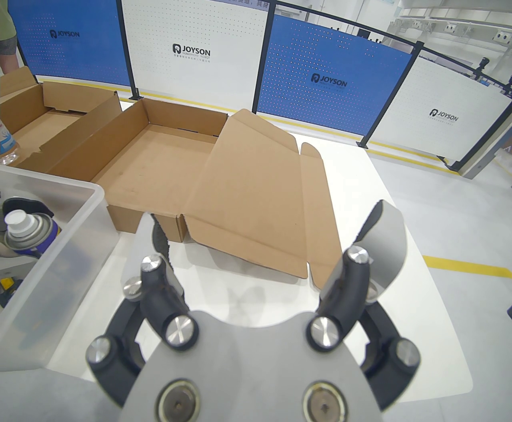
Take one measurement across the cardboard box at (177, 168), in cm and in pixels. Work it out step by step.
Physical span ≈ 48.2 cm
Opposite edges: (84, 141), (333, 213)
Span in pixels = √((333 - 84)² + (213 - 141)²) = 259 px
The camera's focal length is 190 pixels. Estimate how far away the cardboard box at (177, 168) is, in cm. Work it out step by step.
Depth = focal length · physical span / span in pixels = 190 · 48.2 / 259 = 35.4 cm
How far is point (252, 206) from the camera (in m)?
0.315
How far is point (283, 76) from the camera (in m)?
2.054
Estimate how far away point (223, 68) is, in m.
2.053
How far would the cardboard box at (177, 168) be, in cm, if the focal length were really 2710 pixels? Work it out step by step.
Depth = focal length · physical span / span in pixels = 2710 · 48.2 / 259 = 504.3 cm
